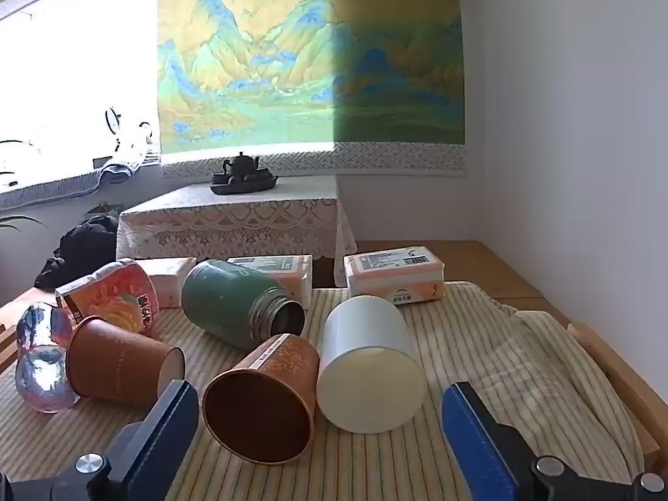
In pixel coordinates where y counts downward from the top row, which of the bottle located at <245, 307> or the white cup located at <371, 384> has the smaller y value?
the bottle
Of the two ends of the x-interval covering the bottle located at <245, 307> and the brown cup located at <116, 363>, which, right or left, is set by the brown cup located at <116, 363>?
left
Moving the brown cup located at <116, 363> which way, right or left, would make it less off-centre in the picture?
right
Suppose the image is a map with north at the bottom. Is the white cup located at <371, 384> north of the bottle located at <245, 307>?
yes
